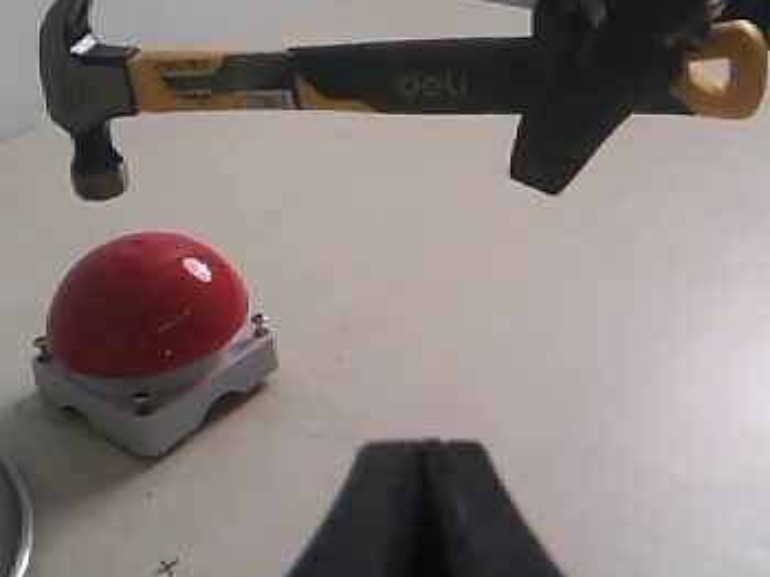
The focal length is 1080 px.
Assuming grippers parked at each side edge of the image and the closer one picks things up, will the right gripper pick up the handle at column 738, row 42?
Yes.
Pushing the handle from its right side in the image, would it travel toward the edge or the middle of the photo?
The middle.
If this photo were cropped to just its right half, would most of the red button at column 150, row 302 survive the crop?
No.
